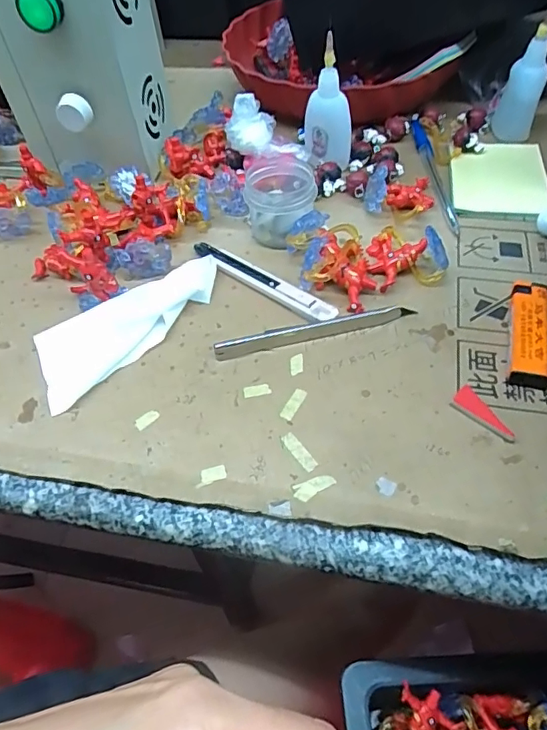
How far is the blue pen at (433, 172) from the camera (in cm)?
44.3
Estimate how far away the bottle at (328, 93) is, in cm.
42.4
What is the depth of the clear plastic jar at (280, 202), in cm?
39.8
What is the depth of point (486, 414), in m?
0.291
